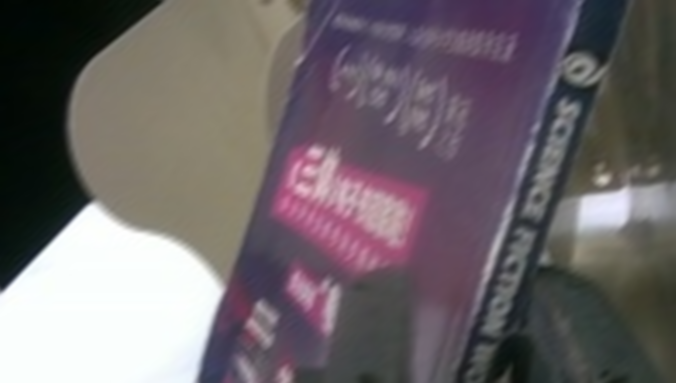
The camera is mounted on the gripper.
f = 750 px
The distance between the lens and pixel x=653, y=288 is 29.7 cm.
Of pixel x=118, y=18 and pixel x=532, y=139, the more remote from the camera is pixel x=118, y=18.
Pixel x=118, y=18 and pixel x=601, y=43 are 154.8 cm apart.
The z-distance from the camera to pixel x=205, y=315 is 45.1 cm.
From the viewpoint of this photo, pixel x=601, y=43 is 8.6 cm away.
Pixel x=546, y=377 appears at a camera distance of 8.0 cm.
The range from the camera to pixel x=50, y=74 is 150.7 cm.
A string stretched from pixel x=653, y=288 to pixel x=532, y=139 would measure 24.1 cm.
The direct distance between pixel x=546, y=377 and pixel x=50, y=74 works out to 155.4 cm.
